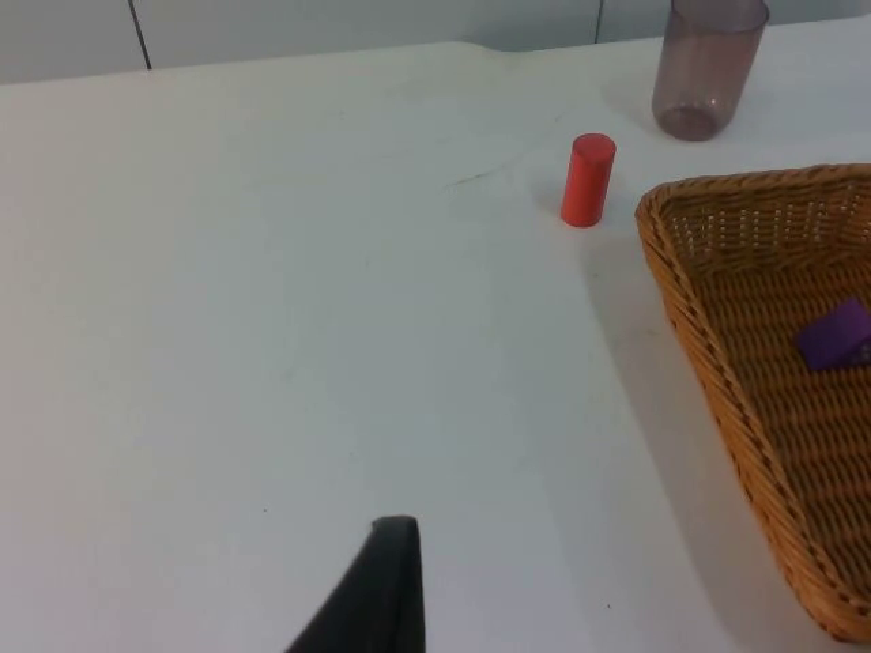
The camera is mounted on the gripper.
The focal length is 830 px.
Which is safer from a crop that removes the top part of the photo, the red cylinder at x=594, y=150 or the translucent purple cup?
the red cylinder

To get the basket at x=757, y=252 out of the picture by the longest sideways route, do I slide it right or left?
left

